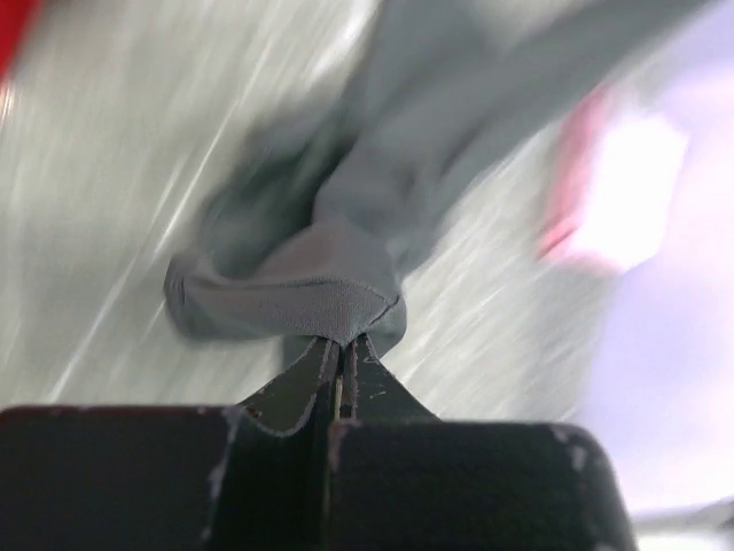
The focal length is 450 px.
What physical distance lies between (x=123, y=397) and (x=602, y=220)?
66.6 cm

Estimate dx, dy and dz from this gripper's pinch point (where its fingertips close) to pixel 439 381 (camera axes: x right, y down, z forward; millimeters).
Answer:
(95, 106, 387)

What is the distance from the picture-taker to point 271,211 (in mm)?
352

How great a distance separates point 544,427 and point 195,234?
12.49 inches

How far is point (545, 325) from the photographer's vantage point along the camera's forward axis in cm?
69.6

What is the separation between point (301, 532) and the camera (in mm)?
67

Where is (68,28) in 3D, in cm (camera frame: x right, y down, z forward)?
(-16.8, -14.2, 25.1)

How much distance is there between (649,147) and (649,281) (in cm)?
23.9

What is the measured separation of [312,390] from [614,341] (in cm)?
84.7

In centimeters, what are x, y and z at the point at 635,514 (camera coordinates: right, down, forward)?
(45.0, 39.2, 73.7)

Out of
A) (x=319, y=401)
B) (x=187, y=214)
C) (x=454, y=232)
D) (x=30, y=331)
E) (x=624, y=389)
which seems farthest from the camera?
(x=624, y=389)

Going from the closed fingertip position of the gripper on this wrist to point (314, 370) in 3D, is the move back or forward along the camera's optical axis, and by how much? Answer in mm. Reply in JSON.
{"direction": "back", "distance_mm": 50}

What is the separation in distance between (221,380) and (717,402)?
2.434ft

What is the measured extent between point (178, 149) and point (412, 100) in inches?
8.64

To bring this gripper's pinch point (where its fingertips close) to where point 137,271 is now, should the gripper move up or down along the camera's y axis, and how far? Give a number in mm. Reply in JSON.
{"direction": "up", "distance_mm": 22}

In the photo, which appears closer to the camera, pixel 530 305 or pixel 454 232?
pixel 454 232

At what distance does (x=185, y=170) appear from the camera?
1.003ft

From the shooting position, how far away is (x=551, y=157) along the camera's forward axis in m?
0.618

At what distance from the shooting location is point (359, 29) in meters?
0.381

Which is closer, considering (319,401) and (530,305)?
(319,401)

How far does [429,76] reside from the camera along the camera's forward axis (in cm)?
42.6

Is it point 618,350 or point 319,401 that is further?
point 618,350

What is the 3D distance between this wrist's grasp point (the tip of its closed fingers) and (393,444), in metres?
0.117

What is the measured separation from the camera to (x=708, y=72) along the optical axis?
2.337 feet

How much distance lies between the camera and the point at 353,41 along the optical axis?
37.9 centimetres

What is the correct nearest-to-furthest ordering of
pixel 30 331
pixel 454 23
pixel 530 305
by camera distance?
pixel 30 331
pixel 454 23
pixel 530 305

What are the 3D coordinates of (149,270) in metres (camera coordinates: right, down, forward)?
(-0.146, -0.005, 0.301)
